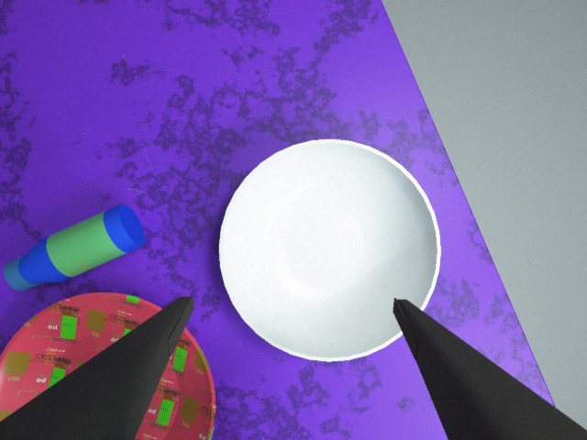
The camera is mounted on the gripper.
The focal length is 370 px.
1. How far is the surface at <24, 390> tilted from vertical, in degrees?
62
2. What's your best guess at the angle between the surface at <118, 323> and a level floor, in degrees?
27
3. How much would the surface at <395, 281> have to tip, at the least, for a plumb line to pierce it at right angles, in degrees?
39
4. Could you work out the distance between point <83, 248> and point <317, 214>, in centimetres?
22
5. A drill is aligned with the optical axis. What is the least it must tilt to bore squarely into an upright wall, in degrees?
88
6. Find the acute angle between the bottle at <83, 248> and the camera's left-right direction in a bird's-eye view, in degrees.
24
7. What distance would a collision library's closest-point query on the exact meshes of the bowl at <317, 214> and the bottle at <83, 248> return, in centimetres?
8
